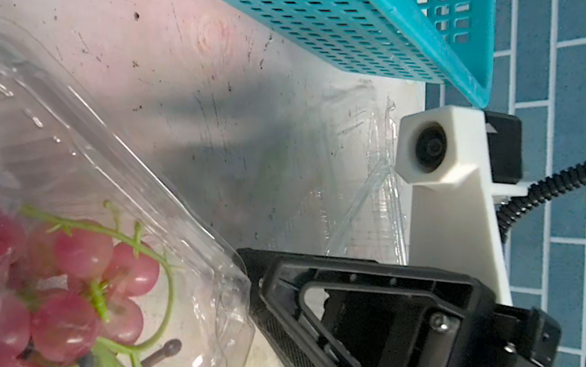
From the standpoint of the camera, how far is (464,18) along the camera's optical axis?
0.38 metres

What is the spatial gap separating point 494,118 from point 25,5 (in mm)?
189

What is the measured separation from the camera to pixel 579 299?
0.63 meters

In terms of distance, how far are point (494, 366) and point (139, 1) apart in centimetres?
20.0

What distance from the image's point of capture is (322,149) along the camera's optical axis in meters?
0.38

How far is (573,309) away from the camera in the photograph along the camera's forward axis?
63.4cm

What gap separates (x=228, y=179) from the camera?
0.896 feet

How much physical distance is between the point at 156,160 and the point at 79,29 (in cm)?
6.5

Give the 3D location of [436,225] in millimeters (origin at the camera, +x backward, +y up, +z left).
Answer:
(-217, -18, -59)

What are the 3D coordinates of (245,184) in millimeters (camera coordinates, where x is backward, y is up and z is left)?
(-288, -2, 31)

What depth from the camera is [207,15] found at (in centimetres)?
25.4

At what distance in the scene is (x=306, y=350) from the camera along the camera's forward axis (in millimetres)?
173

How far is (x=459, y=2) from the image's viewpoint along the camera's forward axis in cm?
38.5

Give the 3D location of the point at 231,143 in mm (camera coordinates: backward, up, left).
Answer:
(-274, 21, 38)

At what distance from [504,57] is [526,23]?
43mm

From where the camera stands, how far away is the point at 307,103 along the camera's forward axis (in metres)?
0.36

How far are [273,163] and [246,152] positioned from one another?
31 mm
